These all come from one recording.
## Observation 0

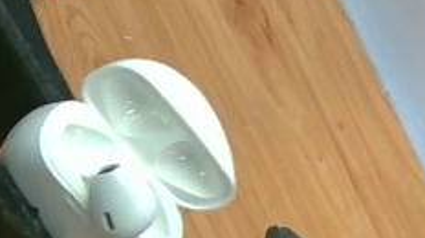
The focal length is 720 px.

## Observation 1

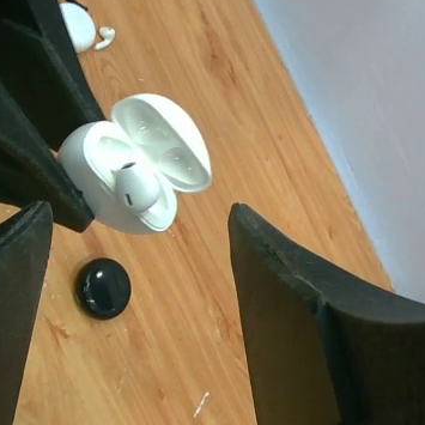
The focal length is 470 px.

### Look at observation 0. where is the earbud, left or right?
left

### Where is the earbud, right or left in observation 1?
left

